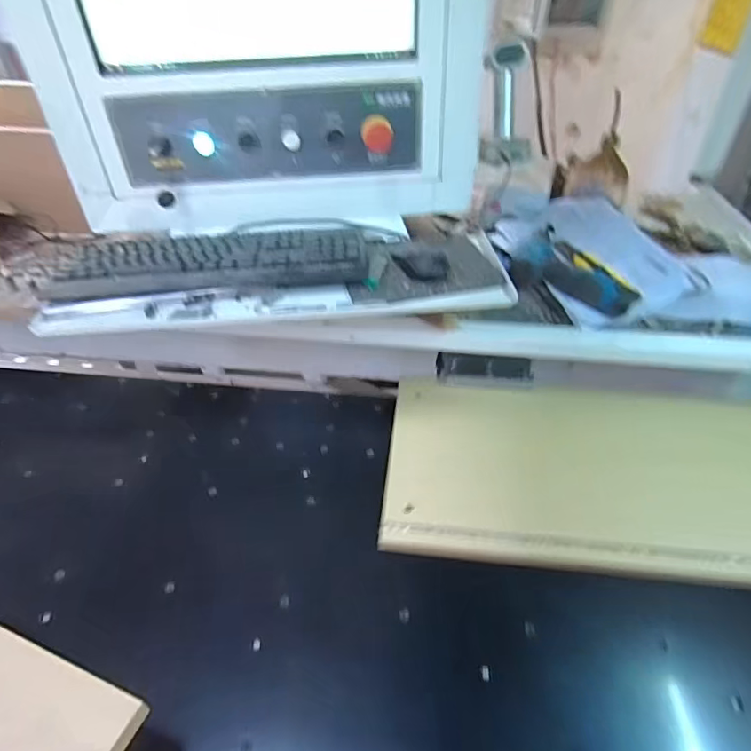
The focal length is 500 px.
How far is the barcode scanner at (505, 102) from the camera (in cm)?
81.9
